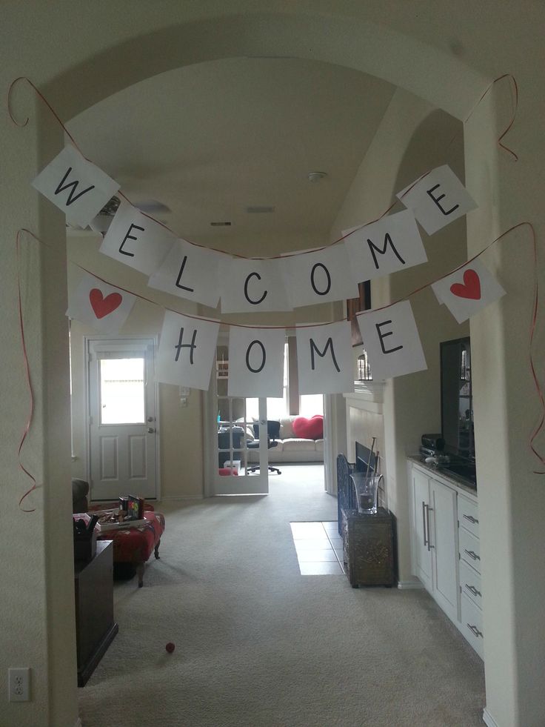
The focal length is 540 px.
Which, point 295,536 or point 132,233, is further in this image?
point 295,536

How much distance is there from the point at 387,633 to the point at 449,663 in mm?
382

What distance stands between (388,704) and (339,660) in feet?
1.27

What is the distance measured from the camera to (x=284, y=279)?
2.04m

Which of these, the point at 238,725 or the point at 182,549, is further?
the point at 182,549

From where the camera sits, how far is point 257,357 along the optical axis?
199 cm

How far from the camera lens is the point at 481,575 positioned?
6.63 ft

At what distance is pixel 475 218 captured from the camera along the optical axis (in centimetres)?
197

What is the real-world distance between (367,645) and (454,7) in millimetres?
2761

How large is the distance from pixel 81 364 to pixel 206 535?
2698 mm

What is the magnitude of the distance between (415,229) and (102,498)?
5350 mm

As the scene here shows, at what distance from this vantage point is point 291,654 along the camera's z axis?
2629 mm

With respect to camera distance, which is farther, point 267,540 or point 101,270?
point 101,270

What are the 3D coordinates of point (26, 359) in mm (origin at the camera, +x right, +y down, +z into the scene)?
(-815, -15, 1778)

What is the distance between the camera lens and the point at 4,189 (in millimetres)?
1794

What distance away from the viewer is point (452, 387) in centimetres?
303

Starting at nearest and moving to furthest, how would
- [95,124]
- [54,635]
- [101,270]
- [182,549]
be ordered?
[54,635]
[95,124]
[182,549]
[101,270]

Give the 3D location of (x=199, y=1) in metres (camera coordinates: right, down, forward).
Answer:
(-0.24, -1.21, 1.80)

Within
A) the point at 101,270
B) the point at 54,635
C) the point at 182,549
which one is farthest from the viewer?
the point at 101,270

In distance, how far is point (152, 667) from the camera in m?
2.55

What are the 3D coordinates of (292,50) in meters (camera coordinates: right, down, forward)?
(0.08, -1.17, 2.01)

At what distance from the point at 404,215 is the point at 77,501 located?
3350mm

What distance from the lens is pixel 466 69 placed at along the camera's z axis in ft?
5.98
